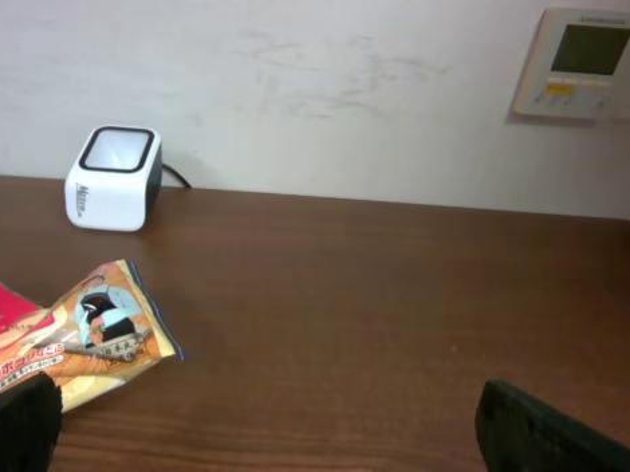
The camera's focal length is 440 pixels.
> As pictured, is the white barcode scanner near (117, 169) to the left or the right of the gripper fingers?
Left
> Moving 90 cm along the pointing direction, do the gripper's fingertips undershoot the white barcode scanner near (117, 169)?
No
